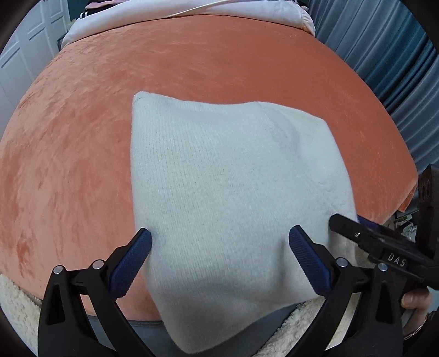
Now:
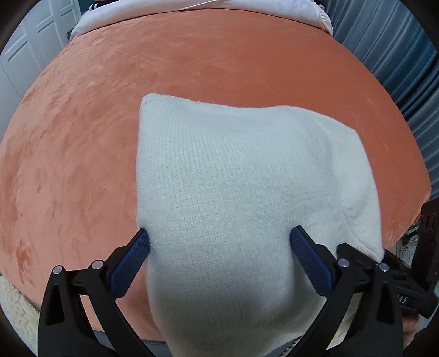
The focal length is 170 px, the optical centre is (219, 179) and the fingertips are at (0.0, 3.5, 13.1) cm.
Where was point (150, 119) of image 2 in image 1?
[141, 112]
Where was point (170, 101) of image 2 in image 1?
[158, 98]
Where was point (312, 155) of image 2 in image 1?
[281, 145]
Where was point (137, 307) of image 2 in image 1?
[136, 299]
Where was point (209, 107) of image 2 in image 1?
[191, 104]
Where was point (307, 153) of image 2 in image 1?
[276, 143]
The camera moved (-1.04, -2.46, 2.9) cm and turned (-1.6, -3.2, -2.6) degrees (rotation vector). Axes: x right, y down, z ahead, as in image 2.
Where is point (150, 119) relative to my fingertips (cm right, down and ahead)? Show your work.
Match in image 1: (141, 112)
Lens distortion: too large to triangulate
Depth by eye ≈ 13.6 cm
Right of the camera ≈ -6.2 cm
Down from the camera ≈ -5.4 cm
From the fingertips = (right, down, depth) - fingertips = (-6.2, -5.4, 13.6) - (0.0, 3.5, 13.1) = (-6.2, -8.9, 0.5) cm
If I closed now, would that point be between the fingertips? no
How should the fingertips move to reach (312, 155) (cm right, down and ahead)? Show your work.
Match in image 1: (281, 145)
Lens distortion: too large to triangulate
Depth by eye ≈ 13.5 cm
Right of the camera ≈ 8.3 cm
Down from the camera ≈ -2.2 cm
From the fingertips = (right, down, depth) - fingertips = (8.3, -2.2, 13.5) - (0.0, 3.5, 13.1) = (8.3, -5.7, 0.4) cm
If I closed now, would that point be between the fingertips? no
